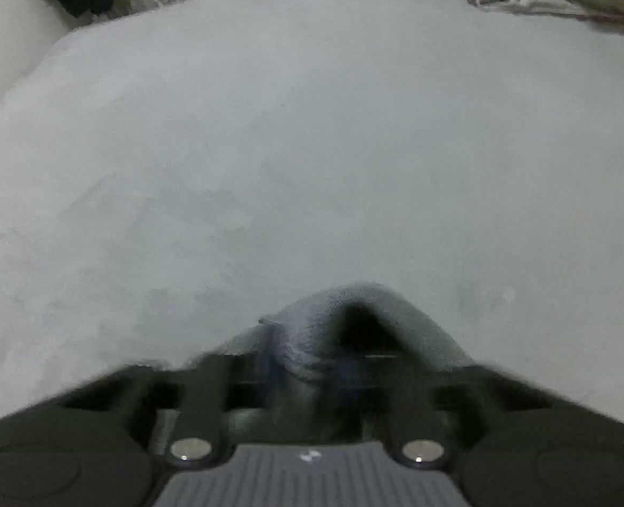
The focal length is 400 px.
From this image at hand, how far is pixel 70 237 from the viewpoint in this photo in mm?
301

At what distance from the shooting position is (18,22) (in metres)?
1.366

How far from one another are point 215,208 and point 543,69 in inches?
14.46

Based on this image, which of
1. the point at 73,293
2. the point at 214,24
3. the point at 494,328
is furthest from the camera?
the point at 214,24

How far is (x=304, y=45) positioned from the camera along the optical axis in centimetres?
49.2

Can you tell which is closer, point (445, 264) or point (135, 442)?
point (135, 442)

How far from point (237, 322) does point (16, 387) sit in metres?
0.170

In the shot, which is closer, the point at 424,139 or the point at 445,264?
the point at 445,264

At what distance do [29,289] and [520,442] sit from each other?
343 millimetres

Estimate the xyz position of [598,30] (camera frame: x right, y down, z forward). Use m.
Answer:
(0.440, -0.335, 0.412)

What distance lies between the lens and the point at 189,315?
0.220 metres

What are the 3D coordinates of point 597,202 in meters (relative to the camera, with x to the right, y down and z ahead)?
(0.191, -0.032, 0.212)

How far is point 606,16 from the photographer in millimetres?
421

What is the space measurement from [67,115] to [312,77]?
43.0cm

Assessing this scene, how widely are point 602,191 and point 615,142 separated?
2.95 inches

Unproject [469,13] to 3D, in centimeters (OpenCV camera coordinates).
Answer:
(24.7, -37.2, 49.8)

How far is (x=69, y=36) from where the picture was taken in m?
1.196

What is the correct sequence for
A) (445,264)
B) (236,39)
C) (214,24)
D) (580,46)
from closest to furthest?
(445,264), (580,46), (236,39), (214,24)

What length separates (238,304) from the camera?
21.9 cm

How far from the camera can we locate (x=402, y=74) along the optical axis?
374 mm

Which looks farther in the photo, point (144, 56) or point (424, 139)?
point (144, 56)

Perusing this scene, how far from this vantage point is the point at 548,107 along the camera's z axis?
0.293 metres

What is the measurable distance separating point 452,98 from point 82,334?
35.4 cm
